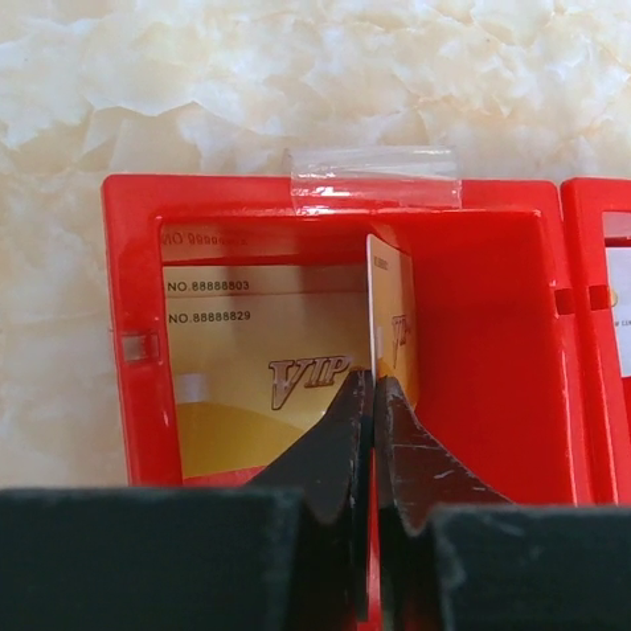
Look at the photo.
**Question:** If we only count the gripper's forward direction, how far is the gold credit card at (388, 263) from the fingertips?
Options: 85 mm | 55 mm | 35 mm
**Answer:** 35 mm

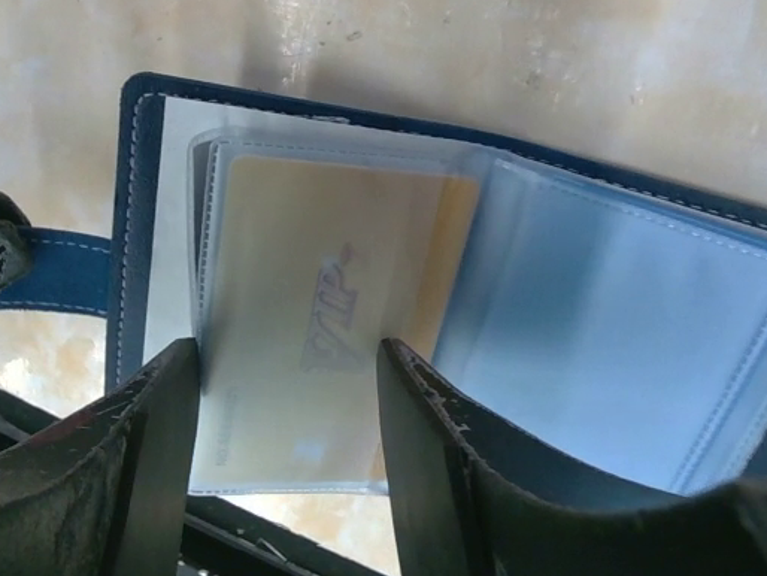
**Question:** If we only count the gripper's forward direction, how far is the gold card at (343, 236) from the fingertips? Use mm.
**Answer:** 14 mm

